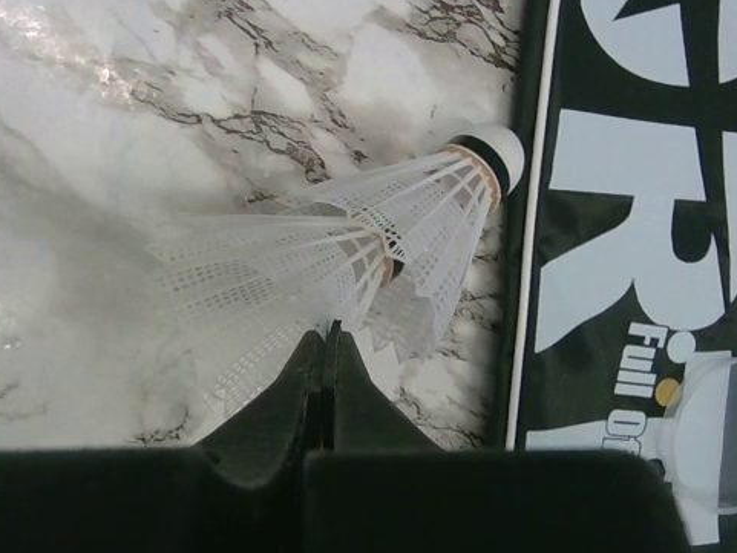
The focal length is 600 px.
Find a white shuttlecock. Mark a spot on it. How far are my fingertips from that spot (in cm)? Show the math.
Where the fingertips would meet: pixel (328, 346), depth ≈ 14.9 cm
White shuttlecock: pixel (429, 202), depth ≈ 18.0 cm
Ahead = object depth - fingertip depth = 18.0 - 14.9 = 3.1 cm
Right of the fingertips ≈ 2.9 cm
Down from the fingertips ≈ -3.9 cm
Distance = √(ahead² + right² + down²) = √(3.1² + 2.9² + (-3.9)²) = 5.8 cm
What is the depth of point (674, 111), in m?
0.224
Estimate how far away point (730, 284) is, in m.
0.244
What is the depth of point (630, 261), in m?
0.229
